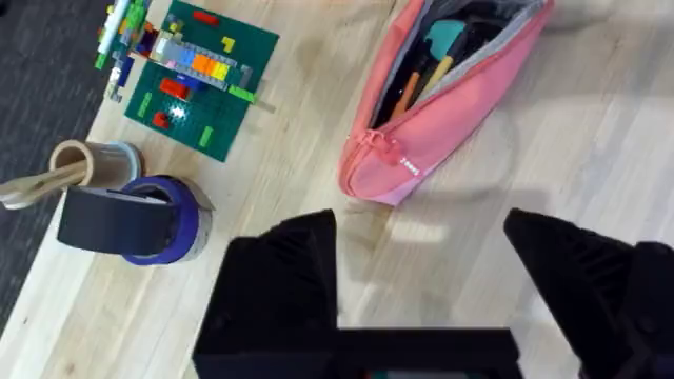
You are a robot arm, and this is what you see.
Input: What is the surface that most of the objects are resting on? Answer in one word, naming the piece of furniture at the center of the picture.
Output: Table
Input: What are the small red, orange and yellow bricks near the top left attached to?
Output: A green baseplate
Input: Which has more distance from the camera: the surface at column 75, row 106 or the blue tape roll at column 191, row 224?
Output: The surface at column 75, row 106
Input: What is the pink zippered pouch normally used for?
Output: Holding pens and pencils
